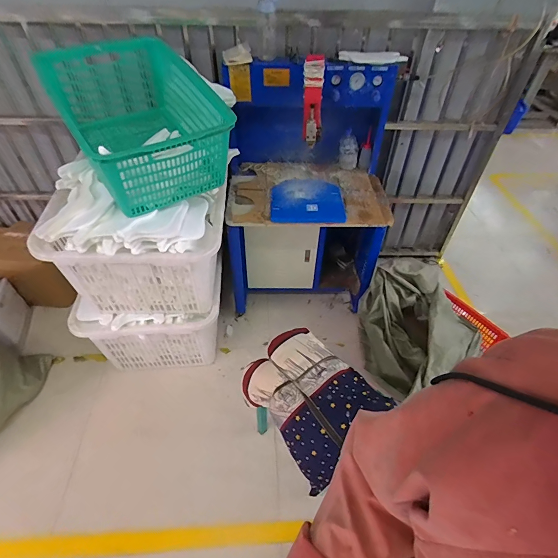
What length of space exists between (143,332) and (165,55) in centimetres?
95.7

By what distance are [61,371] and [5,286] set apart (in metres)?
0.495

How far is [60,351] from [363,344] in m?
1.519

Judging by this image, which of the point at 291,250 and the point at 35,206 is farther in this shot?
the point at 35,206

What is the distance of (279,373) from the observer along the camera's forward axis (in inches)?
40.68

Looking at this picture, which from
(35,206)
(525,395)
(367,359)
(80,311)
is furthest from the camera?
(35,206)

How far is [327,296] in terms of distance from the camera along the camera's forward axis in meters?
1.809

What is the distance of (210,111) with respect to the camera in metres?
1.045

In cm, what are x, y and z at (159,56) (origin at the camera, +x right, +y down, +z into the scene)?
(-40.2, -74.6, 114.2)

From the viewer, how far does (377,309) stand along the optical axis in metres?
1.409

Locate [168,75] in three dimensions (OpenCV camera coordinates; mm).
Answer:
(-376, -692, 1158)

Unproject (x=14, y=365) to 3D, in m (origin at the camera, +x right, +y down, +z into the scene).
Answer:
(-1.092, 0.358, 1.406)

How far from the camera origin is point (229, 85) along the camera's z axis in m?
1.299

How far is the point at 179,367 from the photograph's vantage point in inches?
60.47

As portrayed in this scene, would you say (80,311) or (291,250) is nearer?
(80,311)

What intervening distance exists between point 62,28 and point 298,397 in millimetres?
1619

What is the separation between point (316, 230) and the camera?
1.505 metres

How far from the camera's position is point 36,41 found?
1.320 m

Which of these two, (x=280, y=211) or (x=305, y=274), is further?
(x=305, y=274)

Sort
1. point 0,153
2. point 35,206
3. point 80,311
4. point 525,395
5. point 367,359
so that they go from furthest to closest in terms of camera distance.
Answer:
point 35,206, point 0,153, point 367,359, point 80,311, point 525,395

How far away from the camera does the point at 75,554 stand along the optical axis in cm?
102.9

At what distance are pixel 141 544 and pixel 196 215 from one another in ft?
3.501

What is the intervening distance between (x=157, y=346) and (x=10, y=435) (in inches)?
26.39
